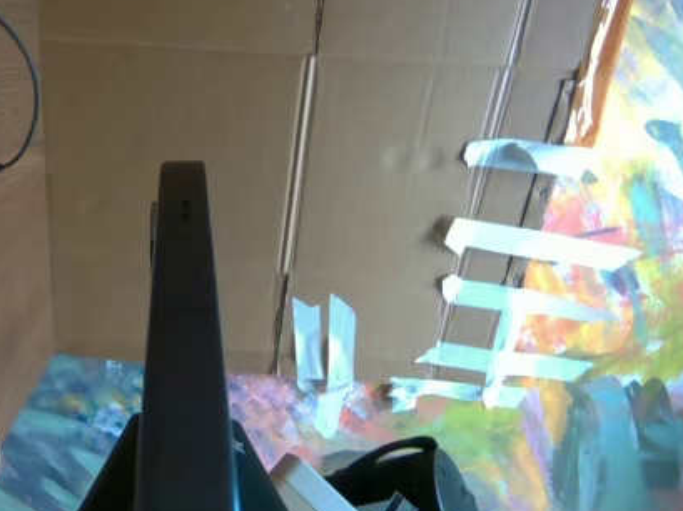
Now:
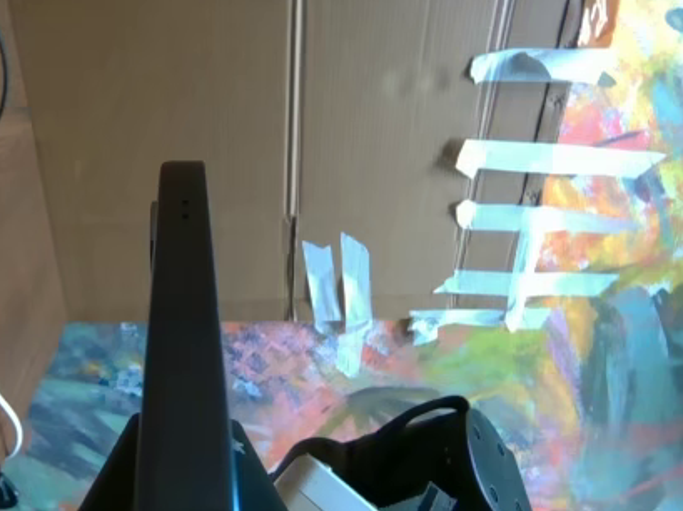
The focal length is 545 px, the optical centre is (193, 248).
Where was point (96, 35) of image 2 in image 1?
[118, 83]
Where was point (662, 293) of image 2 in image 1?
[634, 384]
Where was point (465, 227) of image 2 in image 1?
[449, 301]
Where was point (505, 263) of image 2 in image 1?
[485, 339]
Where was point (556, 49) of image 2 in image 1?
[545, 143]
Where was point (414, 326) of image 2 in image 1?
[394, 393]
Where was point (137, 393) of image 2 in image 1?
[114, 430]
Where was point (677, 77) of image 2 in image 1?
[653, 182]
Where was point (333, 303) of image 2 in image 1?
[317, 361]
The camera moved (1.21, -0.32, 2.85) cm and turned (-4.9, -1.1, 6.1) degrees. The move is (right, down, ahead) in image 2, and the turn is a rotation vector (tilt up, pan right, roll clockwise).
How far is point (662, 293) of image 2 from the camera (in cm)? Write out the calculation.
Same point in image 1: (634, 384)
Lens distortion: small
With the camera's turn undone = (634, 384) rotated by (4.9, 1.1, -6.1) degrees = (655, 289)
Parallax in x = 655 − 662 = -7 px, too small to triangulate
Depth ≈ 99.7 cm
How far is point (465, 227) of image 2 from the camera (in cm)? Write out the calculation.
Same point in image 1: (449, 301)
Lens distortion: small
With the camera's turn undone = (449, 301) rotated by (4.9, 1.1, -6.1) degrees = (463, 226)
Parallax in x = 463 − 465 = -2 px, too small to triangulate
Depth ≈ 94.8 cm
